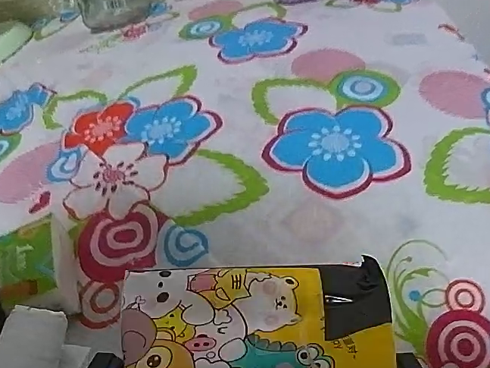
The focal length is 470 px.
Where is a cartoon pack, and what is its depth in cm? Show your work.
Pixel: (255, 356)
Endpoints: (124, 362), (395, 348)
Span in the image = √((395 - 124)² + (362 - 348)²) = 271 px
Actual span ≈ 6.8 cm
Distance = focal length · actual span / span in the image = 470 · 6.8 / 271 = 11.8 cm
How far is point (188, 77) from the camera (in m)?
0.34
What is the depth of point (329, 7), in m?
0.41
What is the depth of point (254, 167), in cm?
25.4
